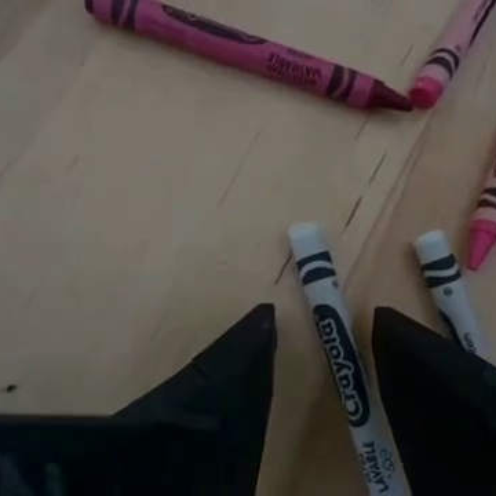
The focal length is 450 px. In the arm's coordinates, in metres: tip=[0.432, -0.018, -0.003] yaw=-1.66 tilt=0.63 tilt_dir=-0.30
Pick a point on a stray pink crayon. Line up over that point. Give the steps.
Stray pink crayon: at (462, 32)
Going straight down, the gripper lands at: (326, 329)
Error right in the picture ≈ 0.040 m
Error up in the picture ≈ 0.085 m
Picture right, in the arm's axes = (cos(yaw), sin(yaw)) = (cos(-1.66), sin(-1.66)) = (-0.089, -0.996)
Picture up, in the arm's axes = (-sin(yaw), cos(yaw)) = (0.996, -0.089)
Move = error right × picture right + error up × picture up = 0.040 × (-0.089, -0.996) + 0.085 × (0.996, -0.089) = (0.081, -0.047) m
Goal = tip + move = (0.432, -0.018) + (0.081, -0.047) = (0.513, -0.065) m
Length of the move = √(0.081² + (-0.047)²) = 0.094 m
Lined up before moving (within 0.02 m)? 0.094 ≥ 0.02, so no
